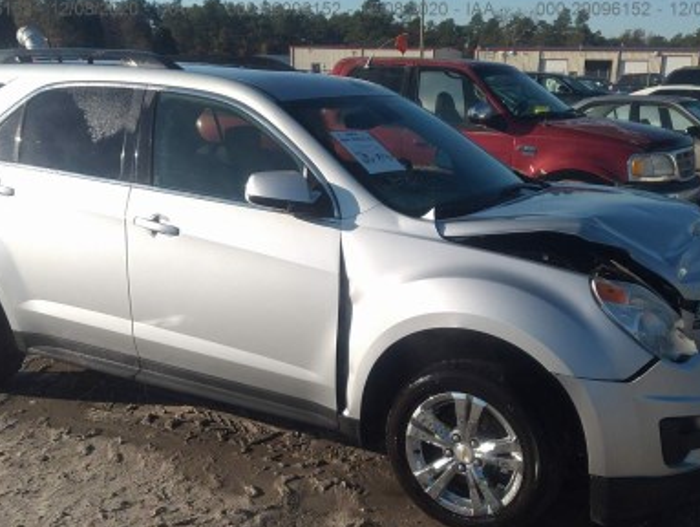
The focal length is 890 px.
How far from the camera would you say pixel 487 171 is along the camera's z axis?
15.7 feet

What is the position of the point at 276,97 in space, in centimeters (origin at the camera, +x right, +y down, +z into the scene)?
(-34, -78, 426)

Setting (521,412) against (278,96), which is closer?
(521,412)

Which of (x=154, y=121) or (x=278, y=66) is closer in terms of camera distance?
(x=154, y=121)

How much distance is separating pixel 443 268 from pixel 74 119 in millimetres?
2269

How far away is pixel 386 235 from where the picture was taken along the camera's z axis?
3.75 m

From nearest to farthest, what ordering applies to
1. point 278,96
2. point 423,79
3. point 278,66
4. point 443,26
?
1. point 278,96
2. point 278,66
3. point 423,79
4. point 443,26

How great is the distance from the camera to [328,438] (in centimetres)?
411

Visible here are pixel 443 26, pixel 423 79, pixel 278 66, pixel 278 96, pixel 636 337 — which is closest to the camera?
pixel 636 337

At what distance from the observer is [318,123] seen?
4201 mm

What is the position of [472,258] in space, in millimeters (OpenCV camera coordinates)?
(496, -17, 3581)

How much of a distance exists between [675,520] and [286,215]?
2.18 metres

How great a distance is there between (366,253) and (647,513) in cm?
154

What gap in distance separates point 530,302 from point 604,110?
9.93 meters

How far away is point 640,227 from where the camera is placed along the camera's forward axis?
13.1 feet

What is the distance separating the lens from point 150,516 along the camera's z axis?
3.82m

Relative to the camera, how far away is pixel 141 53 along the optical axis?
4.93 metres

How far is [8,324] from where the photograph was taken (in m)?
5.05

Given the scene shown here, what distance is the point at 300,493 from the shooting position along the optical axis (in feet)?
13.3

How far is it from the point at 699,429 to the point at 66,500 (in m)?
2.74

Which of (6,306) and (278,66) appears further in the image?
(278,66)

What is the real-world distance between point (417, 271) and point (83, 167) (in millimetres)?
1976

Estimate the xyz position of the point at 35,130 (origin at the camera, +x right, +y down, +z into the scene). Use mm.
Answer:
(-1678, -703, 4838)
